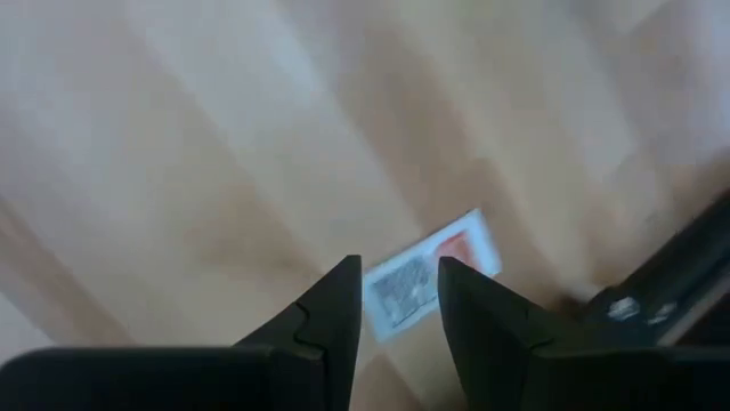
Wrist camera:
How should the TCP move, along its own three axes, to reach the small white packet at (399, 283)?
0.2 inches to the right, then 1.3 inches down, then 1.7 inches forward

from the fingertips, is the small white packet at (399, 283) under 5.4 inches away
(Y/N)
Y

